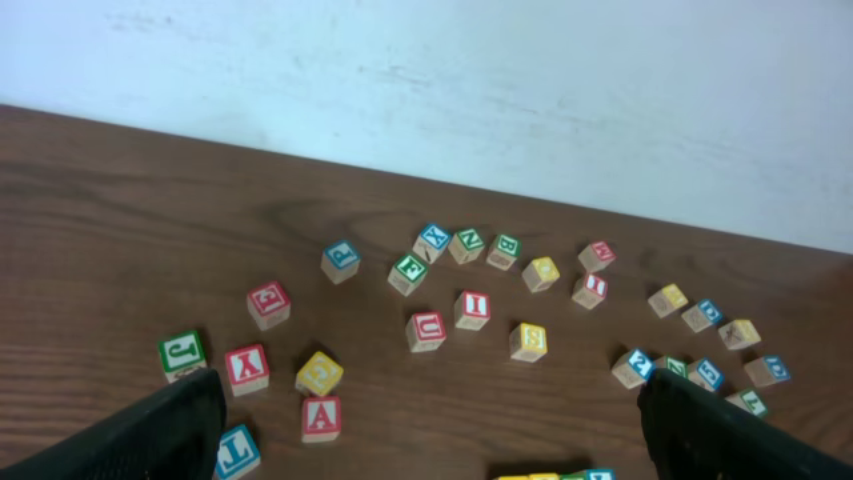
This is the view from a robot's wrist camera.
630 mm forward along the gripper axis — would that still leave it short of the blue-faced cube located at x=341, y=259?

nope

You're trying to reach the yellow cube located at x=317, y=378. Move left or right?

left

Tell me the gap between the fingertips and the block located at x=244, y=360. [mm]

323 mm

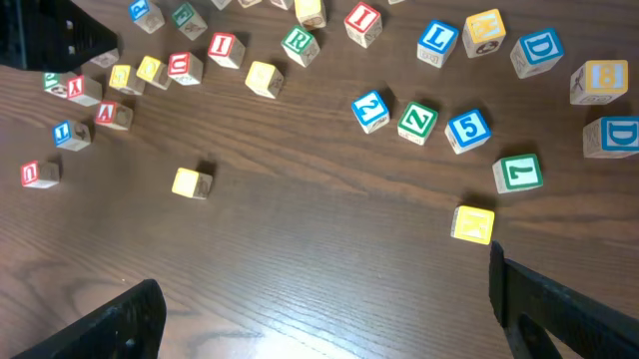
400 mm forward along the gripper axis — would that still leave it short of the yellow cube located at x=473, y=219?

nope

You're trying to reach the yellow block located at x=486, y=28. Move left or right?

right

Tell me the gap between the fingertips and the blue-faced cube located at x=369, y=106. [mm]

270 mm

